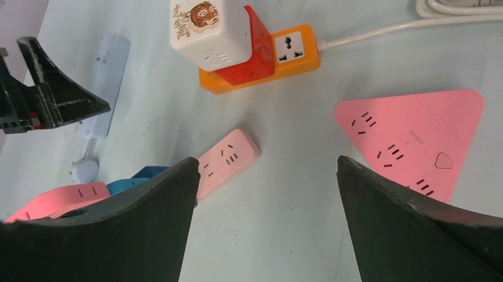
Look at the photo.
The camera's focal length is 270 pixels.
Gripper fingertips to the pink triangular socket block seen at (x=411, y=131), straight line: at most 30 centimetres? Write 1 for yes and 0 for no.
1
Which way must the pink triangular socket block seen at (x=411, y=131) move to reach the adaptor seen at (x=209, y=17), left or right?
left
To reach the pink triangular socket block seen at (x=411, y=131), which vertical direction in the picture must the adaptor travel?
down
